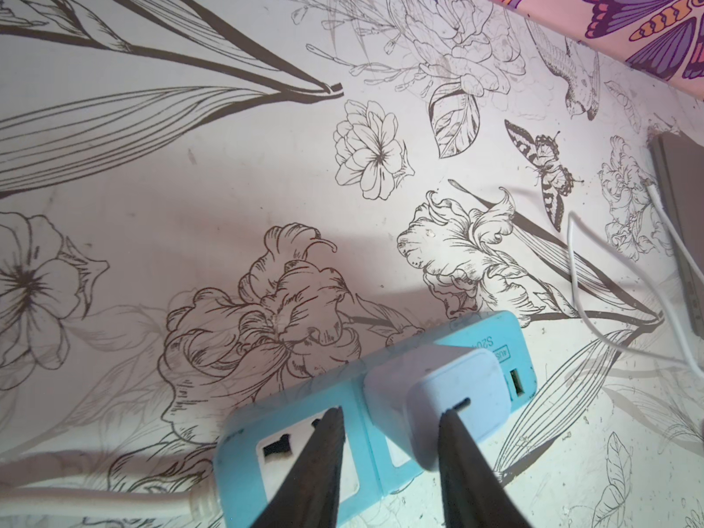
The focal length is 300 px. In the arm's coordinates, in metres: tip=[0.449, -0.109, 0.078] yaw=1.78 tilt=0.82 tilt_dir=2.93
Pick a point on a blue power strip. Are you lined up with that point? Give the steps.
Blue power strip: pixel (377, 470)
Going straight down, the gripper lands at: (387, 423)
Gap right in the image ≈ 0.010 m (measured in the arm's xy plane; from this camera angle, the point appears left of the landing spot)
Gap up in the image ≈ -0.026 m
Image right, in the arm's axes = (cos(yaw), sin(yaw)) = (cos(1.78), sin(1.78)) = (-0.208, 0.978)
Image up, in the arm's axes = (-sin(yaw), cos(yaw)) = (-0.978, -0.208)
Move = gap right × image right + gap up × image up = 0.010 × (-0.208, 0.978) + (-0.026) × (-0.978, -0.208) = (0.023, 0.015) m
Target = tip + move = (0.449, -0.109) + (0.023, 0.015) = (0.472, -0.094) m
Distance to move = √(0.023² + 0.015²) = 0.027 m
Lined up (within 0.02 m)? 0.027 ≥ 0.02, so no
